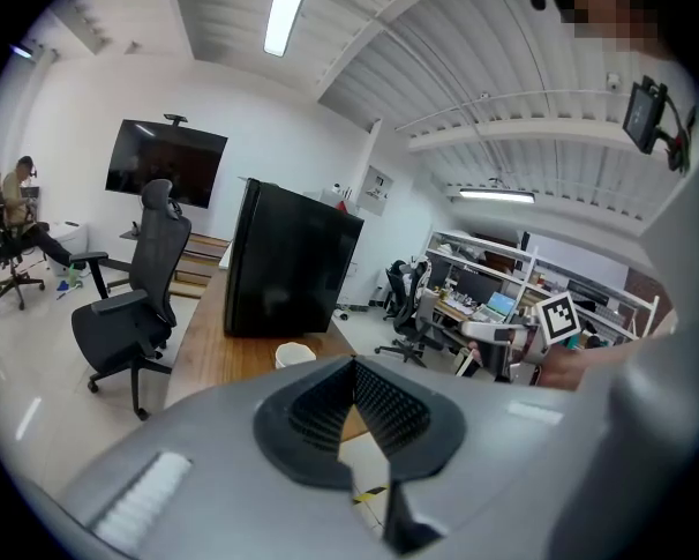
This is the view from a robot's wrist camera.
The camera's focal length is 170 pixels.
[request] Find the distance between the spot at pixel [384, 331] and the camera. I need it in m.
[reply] 2.48
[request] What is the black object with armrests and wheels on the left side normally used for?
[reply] Sitting on
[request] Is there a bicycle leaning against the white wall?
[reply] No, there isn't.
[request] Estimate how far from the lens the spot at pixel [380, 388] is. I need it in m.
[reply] 0.09
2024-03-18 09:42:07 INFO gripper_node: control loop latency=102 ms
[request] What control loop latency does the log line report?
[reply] The log line reports a control loop latency of 102 ms.
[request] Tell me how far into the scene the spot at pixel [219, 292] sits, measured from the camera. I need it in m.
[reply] 0.68
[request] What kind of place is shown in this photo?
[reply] It is an indoor office or workshop space with white walls.
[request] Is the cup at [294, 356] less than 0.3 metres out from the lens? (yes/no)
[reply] no
